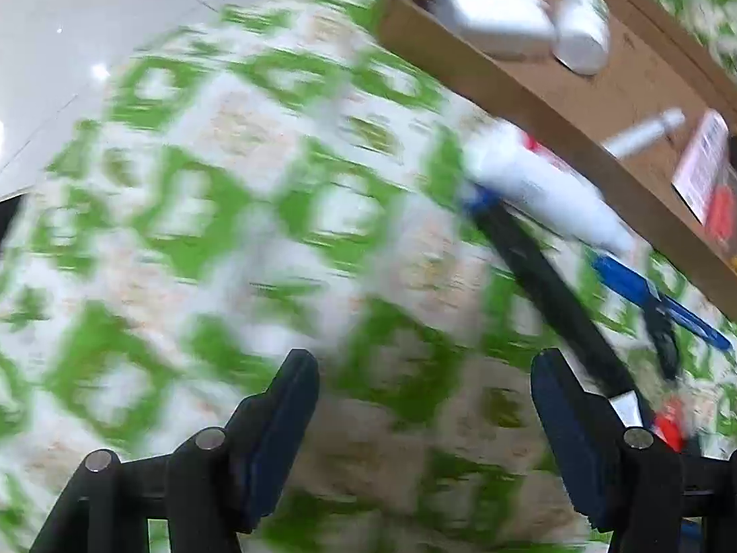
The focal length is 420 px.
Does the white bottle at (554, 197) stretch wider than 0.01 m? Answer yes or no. Yes
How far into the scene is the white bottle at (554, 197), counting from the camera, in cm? 16.7 cm
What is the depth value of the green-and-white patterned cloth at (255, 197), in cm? 12.8 cm
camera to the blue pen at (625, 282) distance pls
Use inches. 7.6 in
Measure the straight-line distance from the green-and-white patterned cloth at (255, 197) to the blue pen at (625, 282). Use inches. 6.8 in
